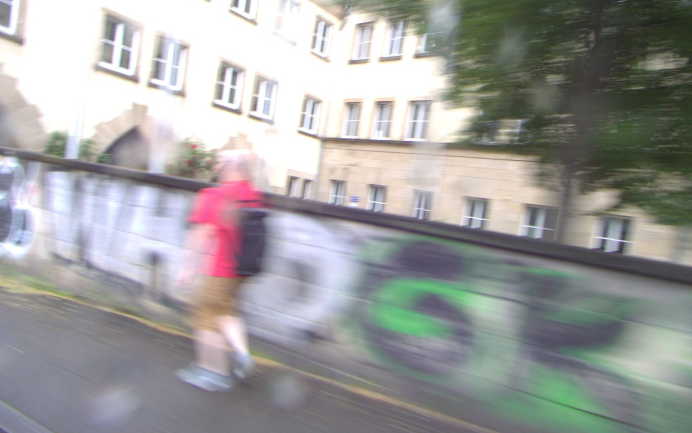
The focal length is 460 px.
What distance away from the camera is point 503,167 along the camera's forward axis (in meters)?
17.5

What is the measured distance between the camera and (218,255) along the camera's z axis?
3.39 m

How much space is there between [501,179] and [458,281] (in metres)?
15.3

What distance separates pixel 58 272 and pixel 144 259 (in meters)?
1.69

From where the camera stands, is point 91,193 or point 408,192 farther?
point 408,192

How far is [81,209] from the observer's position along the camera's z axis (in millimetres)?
5968

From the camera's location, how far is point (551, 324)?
2.94m

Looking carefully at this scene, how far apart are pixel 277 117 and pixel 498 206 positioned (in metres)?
13.9

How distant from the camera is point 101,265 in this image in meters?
5.69

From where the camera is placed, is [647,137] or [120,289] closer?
[647,137]

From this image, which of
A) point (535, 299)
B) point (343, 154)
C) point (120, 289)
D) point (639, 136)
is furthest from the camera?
point (343, 154)

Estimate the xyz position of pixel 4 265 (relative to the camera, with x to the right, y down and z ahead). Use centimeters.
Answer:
(-481, 68, 682)

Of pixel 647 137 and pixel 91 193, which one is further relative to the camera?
pixel 91 193

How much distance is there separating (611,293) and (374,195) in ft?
65.6

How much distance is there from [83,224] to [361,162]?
17396 millimetres

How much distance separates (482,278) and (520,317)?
14.3 inches

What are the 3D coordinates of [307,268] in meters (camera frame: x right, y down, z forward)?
(-0.34, 0.45, 4.08)

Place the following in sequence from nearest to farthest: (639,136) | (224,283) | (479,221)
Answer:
(224,283) → (639,136) → (479,221)

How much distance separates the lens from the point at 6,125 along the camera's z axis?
15267 millimetres

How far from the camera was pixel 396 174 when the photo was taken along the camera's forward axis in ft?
69.1

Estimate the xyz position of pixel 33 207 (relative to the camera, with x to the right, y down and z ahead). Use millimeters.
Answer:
(-4258, -105, 6614)

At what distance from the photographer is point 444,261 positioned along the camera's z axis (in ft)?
11.0

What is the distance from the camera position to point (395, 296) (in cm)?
358
